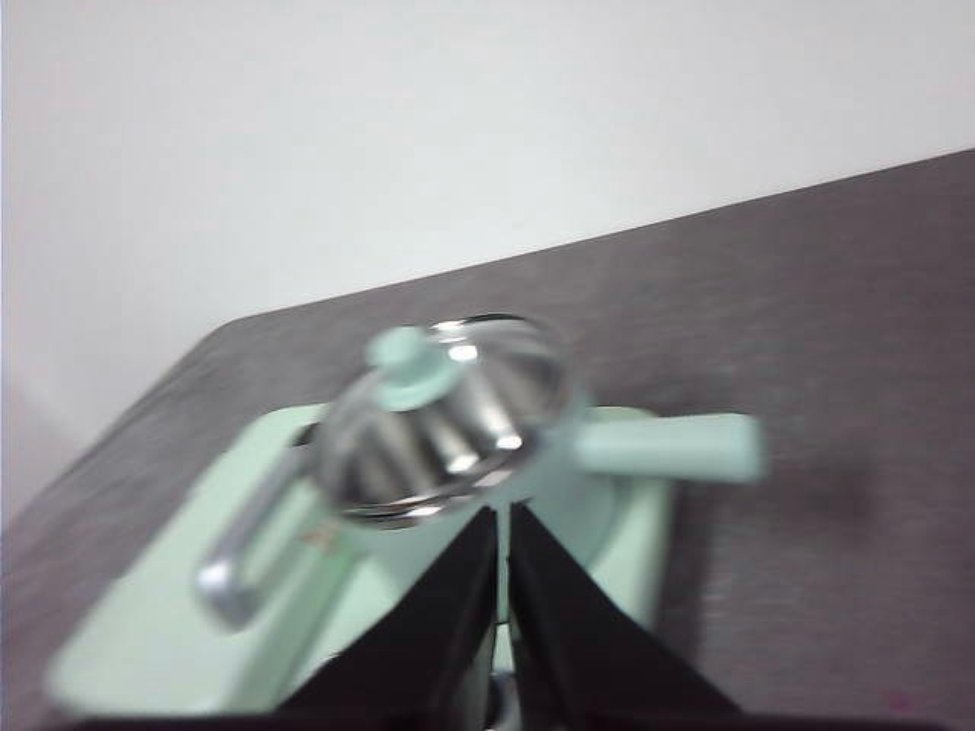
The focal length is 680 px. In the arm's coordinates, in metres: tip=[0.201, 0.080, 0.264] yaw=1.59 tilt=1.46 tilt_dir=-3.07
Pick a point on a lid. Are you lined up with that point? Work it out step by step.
Lid: at (459, 396)
Going straight down, the gripper lands: below the picture
Error right in the picture ≈ -0.060 m
Error up in the picture ≈ 0.210 m
Picture right, in the arm's axes = (cos(yaw), sin(yaw)) = (cos(1.59), sin(1.59)) = (-0.019, 1.000)
Picture up, in the arm's axes = (-sin(yaw), cos(yaw)) = (-1.000, -0.019)
Move = error right × picture right + error up × picture up = -0.060 × (-0.019, 1.000) + 0.210 × (-1.000, -0.019) = (-0.209, -0.064) m
Target = tip + move = (0.201, 0.080) + (-0.209, -0.064) = (-0.008, 0.016) m
Length of the move = √((-0.209)² + (-0.064)²) = 0.219 m
Lined up (within 0.02 m)? 0.219 ≥ 0.02, so no
